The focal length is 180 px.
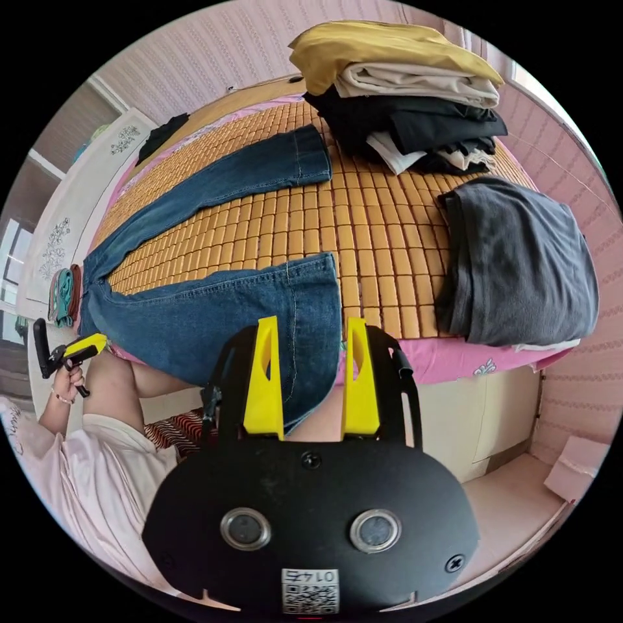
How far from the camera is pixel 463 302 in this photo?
0.16 metres

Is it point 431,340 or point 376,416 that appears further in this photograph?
point 431,340

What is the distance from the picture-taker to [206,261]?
26.9 cm

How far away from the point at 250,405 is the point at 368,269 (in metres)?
0.20

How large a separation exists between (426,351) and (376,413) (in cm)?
17.3

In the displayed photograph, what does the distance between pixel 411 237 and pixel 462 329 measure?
137 millimetres

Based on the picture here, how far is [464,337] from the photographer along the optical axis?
6.94 inches

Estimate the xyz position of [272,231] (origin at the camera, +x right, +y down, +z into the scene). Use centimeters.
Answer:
(-6.1, -13.0, 25.5)

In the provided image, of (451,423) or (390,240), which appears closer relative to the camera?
(390,240)

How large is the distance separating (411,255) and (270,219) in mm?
216

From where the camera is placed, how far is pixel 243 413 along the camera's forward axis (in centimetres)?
6.2

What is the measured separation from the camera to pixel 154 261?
31.5 centimetres

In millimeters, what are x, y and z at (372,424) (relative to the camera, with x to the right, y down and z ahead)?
(22, 40, 58)

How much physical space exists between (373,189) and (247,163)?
28.6cm

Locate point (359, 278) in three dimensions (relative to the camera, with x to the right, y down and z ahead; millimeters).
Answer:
(59, -49, 220)

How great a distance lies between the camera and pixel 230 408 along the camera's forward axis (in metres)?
0.06

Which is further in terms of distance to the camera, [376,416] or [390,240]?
[390,240]

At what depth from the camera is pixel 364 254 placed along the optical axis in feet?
0.73

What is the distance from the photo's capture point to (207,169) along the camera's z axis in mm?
337

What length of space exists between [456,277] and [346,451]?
0.22 metres

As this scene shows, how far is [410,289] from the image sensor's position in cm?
20.4

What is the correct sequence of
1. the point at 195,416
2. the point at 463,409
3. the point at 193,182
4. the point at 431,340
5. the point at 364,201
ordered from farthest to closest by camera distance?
1. the point at 463,409
2. the point at 195,416
3. the point at 193,182
4. the point at 364,201
5. the point at 431,340

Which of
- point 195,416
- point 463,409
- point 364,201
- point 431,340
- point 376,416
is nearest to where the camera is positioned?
point 376,416
